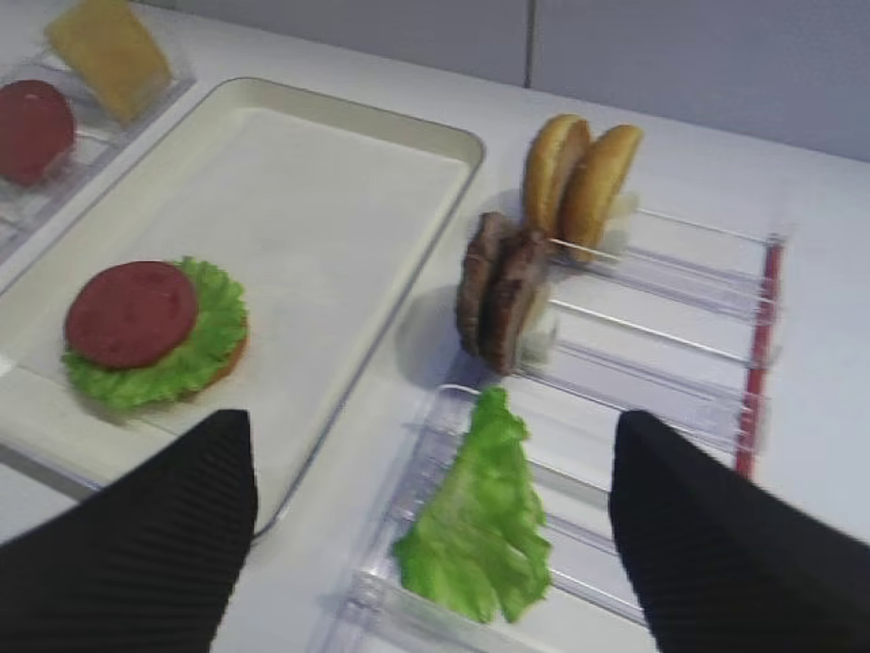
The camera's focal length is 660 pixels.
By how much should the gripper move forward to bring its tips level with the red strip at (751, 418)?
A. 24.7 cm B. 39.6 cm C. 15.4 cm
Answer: A. 24.7 cm
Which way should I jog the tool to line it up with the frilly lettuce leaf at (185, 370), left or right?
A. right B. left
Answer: B. left
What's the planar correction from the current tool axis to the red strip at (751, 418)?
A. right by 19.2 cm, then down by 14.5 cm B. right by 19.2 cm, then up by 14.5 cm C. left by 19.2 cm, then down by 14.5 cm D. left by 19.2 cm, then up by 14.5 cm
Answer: A. right by 19.2 cm, then down by 14.5 cm
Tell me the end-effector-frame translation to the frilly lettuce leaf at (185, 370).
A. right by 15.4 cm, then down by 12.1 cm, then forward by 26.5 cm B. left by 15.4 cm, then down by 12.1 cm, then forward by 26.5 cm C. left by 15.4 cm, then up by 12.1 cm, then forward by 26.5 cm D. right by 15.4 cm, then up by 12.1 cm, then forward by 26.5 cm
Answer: B. left by 15.4 cm, then down by 12.1 cm, then forward by 26.5 cm
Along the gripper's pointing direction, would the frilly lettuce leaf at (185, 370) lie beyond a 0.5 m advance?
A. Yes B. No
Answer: B. No
